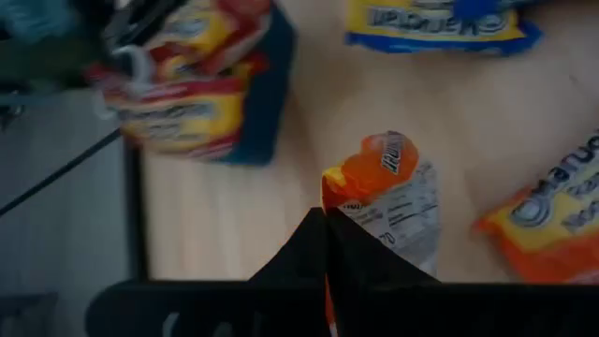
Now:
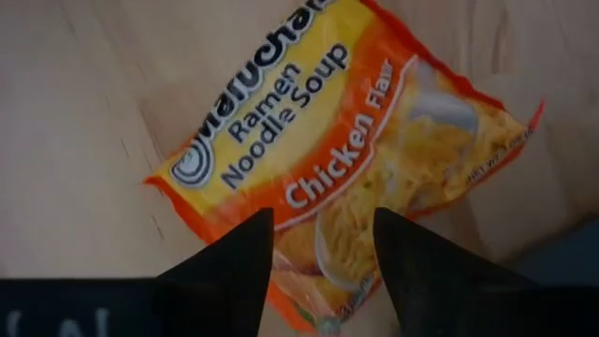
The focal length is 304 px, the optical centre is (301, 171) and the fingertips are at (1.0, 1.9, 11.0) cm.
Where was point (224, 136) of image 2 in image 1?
[563, 195]
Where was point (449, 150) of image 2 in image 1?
out of view
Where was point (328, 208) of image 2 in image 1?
out of view
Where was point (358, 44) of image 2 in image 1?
out of view
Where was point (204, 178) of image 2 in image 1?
[542, 223]
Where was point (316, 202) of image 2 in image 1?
out of view
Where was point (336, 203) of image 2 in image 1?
out of view
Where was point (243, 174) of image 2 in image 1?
[583, 222]
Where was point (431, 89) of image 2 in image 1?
out of view
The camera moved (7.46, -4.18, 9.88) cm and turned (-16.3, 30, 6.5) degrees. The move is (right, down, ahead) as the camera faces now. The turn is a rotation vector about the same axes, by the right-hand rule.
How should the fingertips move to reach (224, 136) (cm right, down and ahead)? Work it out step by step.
Same point in image 1: (563, 195)
Lens distortion: small
With the camera's turn undone = (563, 195) rotated by (16.3, -30, -6.5) degrees = (358, 95)
Parallax in x = 358 - 224 = 134 px
Pixels from centre = 358 - 301 = 57 px
Depth = (focal length * move right - pixels from centre * move ahead) / parallax = (304 * 7.46 - 57 * 9.88) / 134 = (2267.84 - 563.16) / 134 = 1704.68 / 134 = 12.7 cm
Right of the camera = (x - centre x) * depth / focal length = (224 - 301) * 12.7 / 304 = -3.2 cm
Down from the camera = (y - centre y) * depth / focal length = (136 - 171) * 12.7 / 304 = -1.5 cm
Offset = (right, down, depth) - fingertips = (-3.2, -1.5, 12.7) - (1.0, 1.9, 11.0) = (-4.2, -3.4, 1.7) cm
Between the fingers? no
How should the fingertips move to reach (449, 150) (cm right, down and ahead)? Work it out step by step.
Same point in image 1: out of view, so can't triangulate
Depth by eye ≈ 12.2 cm
Right of the camera = (x - centre x) * depth / focal length = (449 - 301) * 12.2 / 304 = 5.9 cm
Down from the camera = (y - centre y) * depth / focal length = (150 - 171) * 12.2 / 304 = -0.8 cm
Offset = (right, down, depth) - fingertips = (5.9, -0.8, 12.2) - (1.0, 1.9, 11.0) = (4.9, -2.7, 1.2) cm
Between the fingers? no
